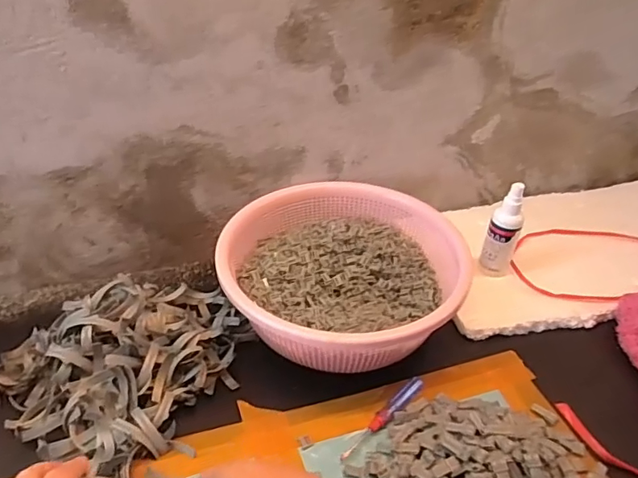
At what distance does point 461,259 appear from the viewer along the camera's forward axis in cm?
56.7

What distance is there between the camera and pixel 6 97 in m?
0.512

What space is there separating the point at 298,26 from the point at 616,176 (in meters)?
0.557

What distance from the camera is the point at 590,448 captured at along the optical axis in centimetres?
48.8

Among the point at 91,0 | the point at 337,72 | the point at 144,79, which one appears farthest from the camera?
the point at 337,72

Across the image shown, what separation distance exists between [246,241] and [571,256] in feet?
1.394

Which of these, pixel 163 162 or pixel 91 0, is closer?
pixel 91 0

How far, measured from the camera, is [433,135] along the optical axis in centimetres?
69.0

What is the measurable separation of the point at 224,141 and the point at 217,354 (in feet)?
0.815

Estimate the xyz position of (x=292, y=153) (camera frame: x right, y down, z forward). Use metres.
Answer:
(-0.034, -0.109, 0.647)

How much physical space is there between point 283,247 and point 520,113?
0.371 m

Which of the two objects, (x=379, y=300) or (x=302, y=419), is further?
(x=379, y=300)

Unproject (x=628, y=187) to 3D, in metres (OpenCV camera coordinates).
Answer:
(0.459, -0.076, 0.757)

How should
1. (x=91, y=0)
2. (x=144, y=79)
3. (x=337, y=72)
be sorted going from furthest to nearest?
1. (x=337, y=72)
2. (x=144, y=79)
3. (x=91, y=0)

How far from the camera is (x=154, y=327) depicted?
53.3 cm

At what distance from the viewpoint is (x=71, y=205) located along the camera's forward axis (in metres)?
0.598

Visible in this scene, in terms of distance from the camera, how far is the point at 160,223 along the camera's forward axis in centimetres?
64.9

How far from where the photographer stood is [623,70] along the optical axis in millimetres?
675

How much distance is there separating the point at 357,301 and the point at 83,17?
1.355 feet

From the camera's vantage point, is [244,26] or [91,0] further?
[244,26]

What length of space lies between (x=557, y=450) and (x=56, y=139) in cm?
59.5

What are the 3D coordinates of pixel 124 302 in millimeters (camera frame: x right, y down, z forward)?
(-206, 67, 540)

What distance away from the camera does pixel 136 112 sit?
1.825 ft
